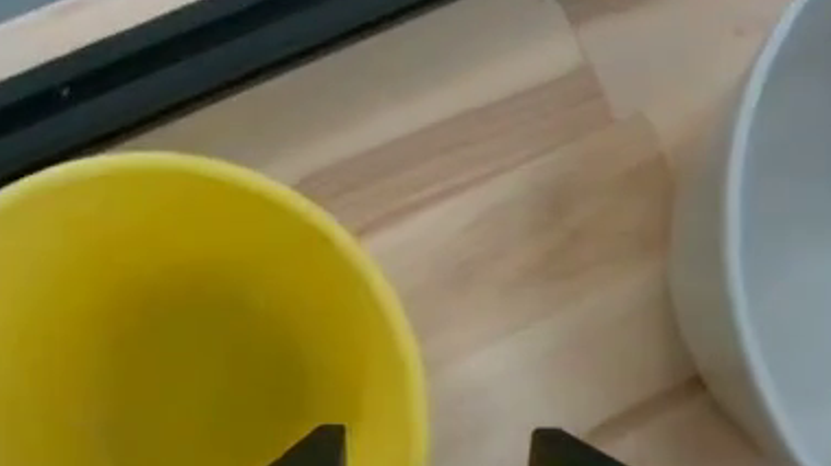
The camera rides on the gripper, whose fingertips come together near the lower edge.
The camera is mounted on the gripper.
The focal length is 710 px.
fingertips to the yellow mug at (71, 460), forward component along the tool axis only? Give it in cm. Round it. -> about 5 cm
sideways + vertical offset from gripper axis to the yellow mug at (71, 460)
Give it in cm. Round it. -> left 8 cm / down 3 cm
